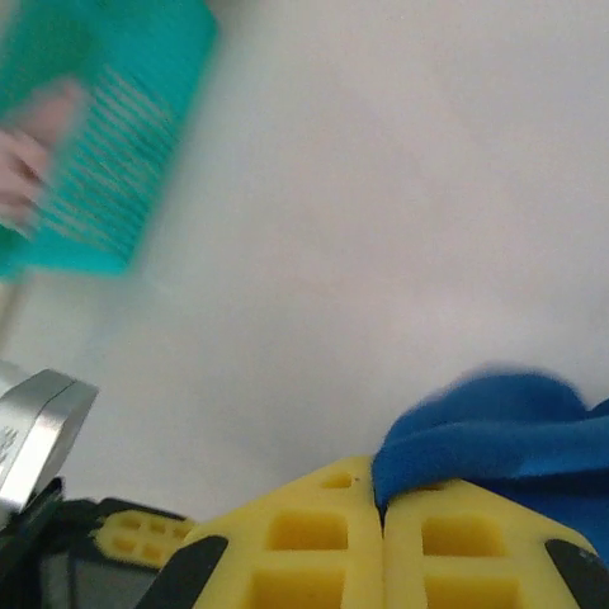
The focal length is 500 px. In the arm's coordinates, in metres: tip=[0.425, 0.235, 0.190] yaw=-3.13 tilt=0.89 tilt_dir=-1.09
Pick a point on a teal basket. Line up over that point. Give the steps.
Teal basket: pixel (102, 140)
Going straight down, the gripper lands at: (561, 467)
Error right in the picture ≈ -0.333 m
Error up in the picture ≈ 0.255 m
Picture right, in the arm's axes = (cos(yaw), sin(yaw)) = (cos(-3.13), sin(-3.13)) = (-1.000, -0.012)
Picture up, in the arm's axes = (-sin(yaw), cos(yaw)) = (0.012, -1.000)
Move = error right · picture right + error up · picture up = -0.333 · (-1.000, -0.012) + 0.255 · (0.012, -1.000) = (0.336, -0.251) m
Target = tip + move = (0.425, 0.235) + (0.336, -0.251) = (0.761, -0.016) m
Length of the move = √(0.336² + (-0.251)²) = 0.419 m
Lined up to begin with (within 0.02 m)? 0.419 ≥ 0.02, so no
